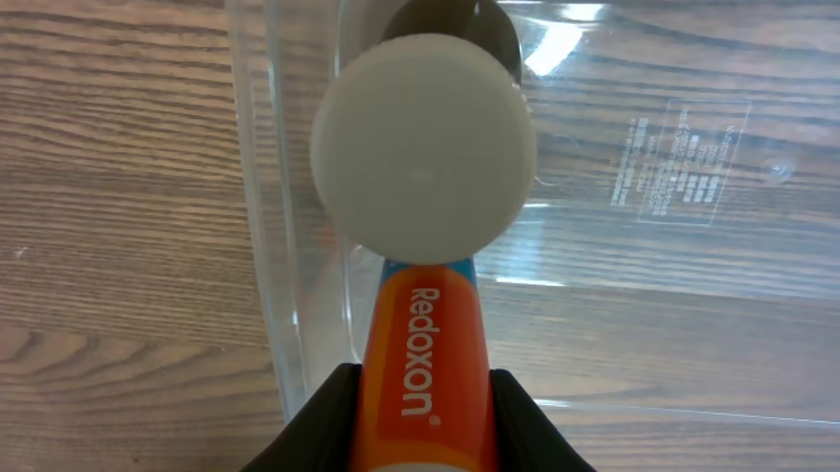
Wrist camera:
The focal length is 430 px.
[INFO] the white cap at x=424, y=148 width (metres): 0.029
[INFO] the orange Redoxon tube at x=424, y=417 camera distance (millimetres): 68
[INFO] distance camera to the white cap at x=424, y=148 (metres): 0.054
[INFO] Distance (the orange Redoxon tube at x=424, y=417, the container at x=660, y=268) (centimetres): 15.4
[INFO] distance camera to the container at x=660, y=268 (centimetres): 18.3
